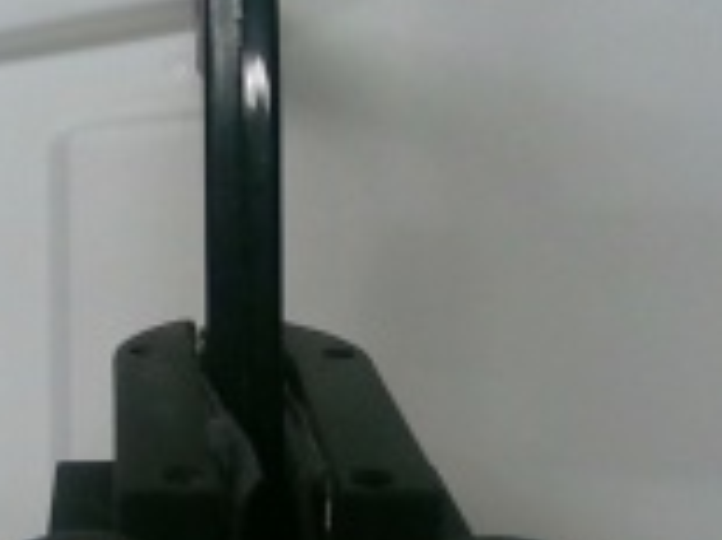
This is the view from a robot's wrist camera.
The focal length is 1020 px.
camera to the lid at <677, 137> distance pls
About 15.6 centimetres from the camera.
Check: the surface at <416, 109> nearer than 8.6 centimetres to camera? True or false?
false
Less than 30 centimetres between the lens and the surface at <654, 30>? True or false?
true
